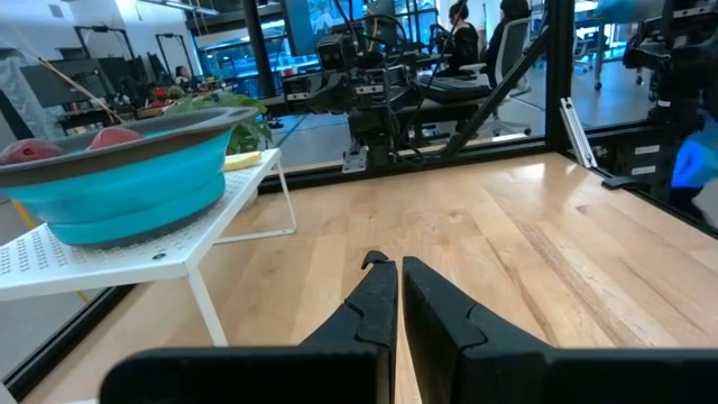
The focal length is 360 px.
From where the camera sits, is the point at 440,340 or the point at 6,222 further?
the point at 6,222

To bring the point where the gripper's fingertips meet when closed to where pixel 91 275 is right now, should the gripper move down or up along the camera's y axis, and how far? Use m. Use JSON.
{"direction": "down", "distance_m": 0.030}

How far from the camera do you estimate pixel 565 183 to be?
599 millimetres

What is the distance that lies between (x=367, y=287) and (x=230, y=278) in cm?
44.9

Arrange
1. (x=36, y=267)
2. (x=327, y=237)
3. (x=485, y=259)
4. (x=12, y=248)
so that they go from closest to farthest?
(x=36, y=267) < (x=12, y=248) < (x=485, y=259) < (x=327, y=237)

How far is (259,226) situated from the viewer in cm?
63.9

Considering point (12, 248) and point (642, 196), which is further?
point (642, 196)

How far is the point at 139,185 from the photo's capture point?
0.847ft

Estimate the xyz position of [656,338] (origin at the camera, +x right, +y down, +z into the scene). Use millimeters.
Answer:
(241, 108, 294)

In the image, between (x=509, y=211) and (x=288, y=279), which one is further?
(x=509, y=211)

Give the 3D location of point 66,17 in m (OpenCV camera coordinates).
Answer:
(-3.319, -2.118, 4.045)

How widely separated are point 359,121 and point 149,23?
16.347 ft

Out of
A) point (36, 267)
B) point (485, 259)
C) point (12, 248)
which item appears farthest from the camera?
point (485, 259)

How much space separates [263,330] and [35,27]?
5.23 m

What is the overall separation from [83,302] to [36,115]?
4.51 m

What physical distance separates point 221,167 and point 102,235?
0.11 m

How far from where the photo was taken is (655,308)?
0.32 metres

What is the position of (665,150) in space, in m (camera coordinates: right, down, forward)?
(0.623, -0.112, 0.736)

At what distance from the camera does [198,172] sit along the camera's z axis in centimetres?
29.0

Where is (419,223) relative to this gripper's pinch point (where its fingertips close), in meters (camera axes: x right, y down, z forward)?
(0.076, 0.008, 0.441)

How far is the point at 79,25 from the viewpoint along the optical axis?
13.466 feet

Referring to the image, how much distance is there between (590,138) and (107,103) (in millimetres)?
4980

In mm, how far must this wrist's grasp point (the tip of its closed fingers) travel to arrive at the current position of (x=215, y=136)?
231

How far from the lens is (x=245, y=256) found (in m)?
0.54

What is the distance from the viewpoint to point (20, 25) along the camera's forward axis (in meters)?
3.73

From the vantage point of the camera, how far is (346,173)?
2.552 feet

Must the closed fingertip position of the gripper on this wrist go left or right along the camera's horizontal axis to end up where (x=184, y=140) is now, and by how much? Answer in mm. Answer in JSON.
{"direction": "left", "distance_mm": 139}
